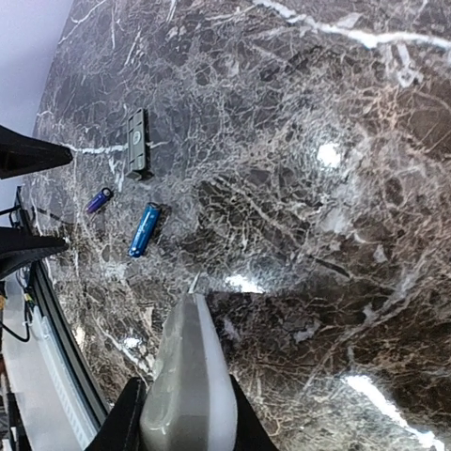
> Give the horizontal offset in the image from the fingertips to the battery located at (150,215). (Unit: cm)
left by 2.1cm
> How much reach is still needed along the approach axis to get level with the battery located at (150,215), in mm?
around 139mm
